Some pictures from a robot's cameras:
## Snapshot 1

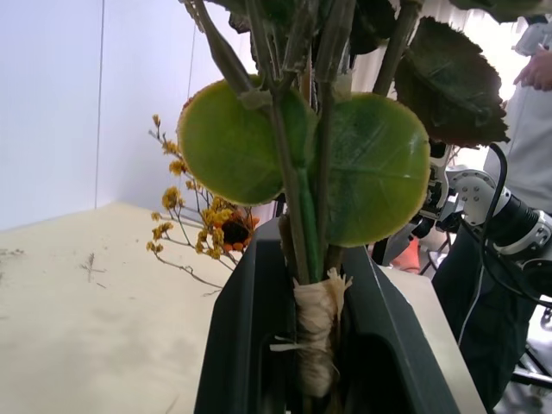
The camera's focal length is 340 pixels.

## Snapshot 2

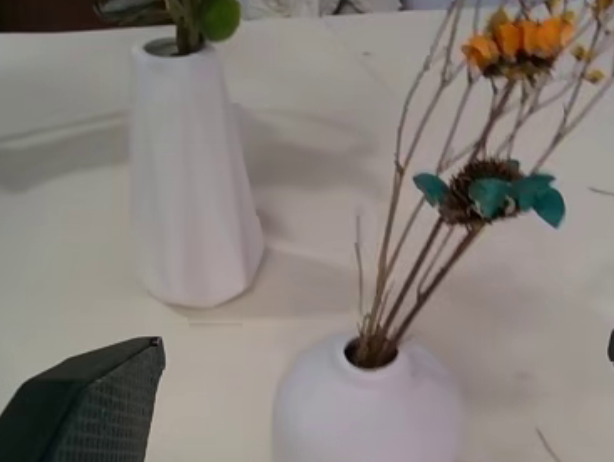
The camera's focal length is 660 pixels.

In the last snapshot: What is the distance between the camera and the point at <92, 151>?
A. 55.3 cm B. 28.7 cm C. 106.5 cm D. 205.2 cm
A. 55.3 cm

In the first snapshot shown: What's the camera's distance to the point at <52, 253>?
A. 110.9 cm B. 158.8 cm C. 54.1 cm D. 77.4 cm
C. 54.1 cm

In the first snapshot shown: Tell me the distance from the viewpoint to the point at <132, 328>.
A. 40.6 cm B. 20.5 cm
A. 40.6 cm

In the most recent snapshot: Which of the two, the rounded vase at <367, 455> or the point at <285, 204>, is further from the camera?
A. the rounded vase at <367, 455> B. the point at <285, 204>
B. the point at <285, 204>

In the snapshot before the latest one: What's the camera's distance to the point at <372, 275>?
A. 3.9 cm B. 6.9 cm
B. 6.9 cm

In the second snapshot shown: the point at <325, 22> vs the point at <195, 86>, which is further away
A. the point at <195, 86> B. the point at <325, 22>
B. the point at <325, 22>

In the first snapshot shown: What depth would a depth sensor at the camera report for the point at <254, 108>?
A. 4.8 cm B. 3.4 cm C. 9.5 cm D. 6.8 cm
D. 6.8 cm

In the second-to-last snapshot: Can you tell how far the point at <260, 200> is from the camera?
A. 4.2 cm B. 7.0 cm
B. 7.0 cm

